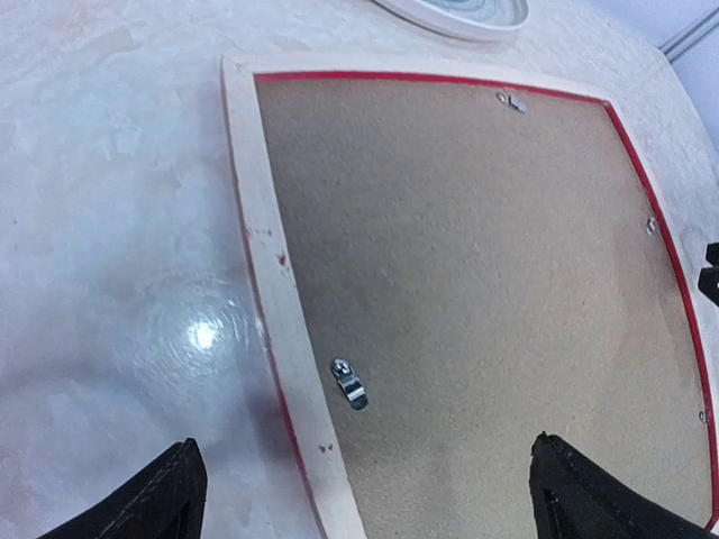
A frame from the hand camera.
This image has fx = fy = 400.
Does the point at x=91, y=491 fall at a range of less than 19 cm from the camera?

yes

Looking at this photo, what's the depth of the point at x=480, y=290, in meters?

around 0.193 m

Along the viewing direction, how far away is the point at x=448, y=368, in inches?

around 6.9 in

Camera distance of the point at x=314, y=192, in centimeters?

around 18.1 cm

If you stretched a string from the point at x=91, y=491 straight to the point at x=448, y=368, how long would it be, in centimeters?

around 16.9 cm

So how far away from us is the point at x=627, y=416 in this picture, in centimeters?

around 21.3 cm

